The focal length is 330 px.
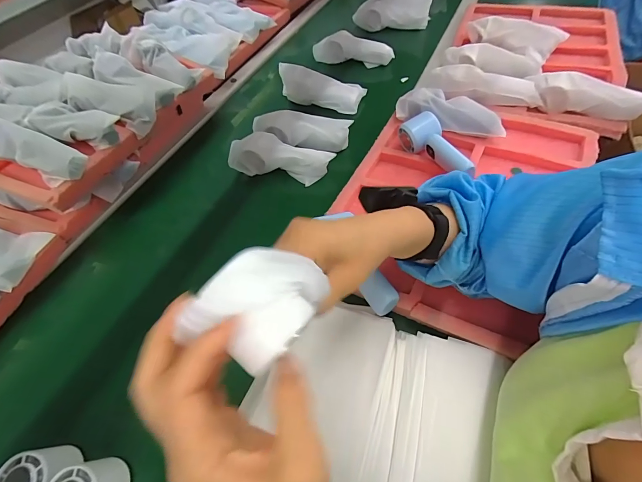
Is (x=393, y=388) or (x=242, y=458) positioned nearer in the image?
(x=242, y=458)

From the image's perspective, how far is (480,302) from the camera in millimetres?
410

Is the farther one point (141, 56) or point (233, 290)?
point (141, 56)

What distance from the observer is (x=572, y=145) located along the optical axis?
1.785ft

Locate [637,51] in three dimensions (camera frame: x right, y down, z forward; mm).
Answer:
(1048, -625, 1094)

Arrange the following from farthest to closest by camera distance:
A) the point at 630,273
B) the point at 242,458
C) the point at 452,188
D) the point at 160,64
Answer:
the point at 160,64
the point at 452,188
the point at 630,273
the point at 242,458

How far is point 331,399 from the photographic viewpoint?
0.364m

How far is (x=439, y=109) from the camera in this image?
1.864 feet

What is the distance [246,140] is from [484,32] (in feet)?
1.867

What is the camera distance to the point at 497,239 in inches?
12.76

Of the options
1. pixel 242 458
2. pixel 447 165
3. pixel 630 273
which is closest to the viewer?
pixel 242 458

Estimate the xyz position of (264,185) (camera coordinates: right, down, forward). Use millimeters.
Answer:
(-107, -106, 634)

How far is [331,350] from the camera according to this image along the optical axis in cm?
39.5

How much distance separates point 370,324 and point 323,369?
3.11 inches

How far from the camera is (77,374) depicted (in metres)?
0.425

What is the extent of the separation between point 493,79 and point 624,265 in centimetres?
55.6

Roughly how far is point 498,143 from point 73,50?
87.6 centimetres

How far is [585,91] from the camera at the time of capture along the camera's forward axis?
0.563 meters

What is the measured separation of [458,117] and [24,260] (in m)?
0.707

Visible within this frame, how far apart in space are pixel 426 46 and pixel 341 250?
912mm

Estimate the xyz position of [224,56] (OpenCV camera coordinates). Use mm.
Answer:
(-230, -440, 787)

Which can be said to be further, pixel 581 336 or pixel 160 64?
pixel 160 64

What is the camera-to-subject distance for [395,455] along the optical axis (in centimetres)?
33.6
